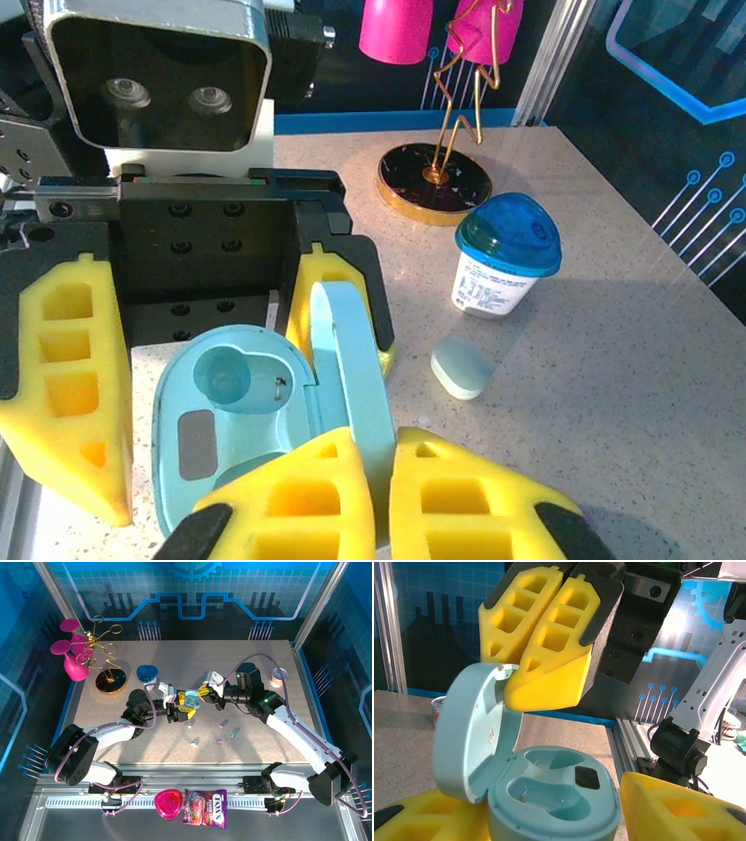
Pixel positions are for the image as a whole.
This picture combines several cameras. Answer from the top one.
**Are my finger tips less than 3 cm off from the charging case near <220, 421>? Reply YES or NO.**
NO

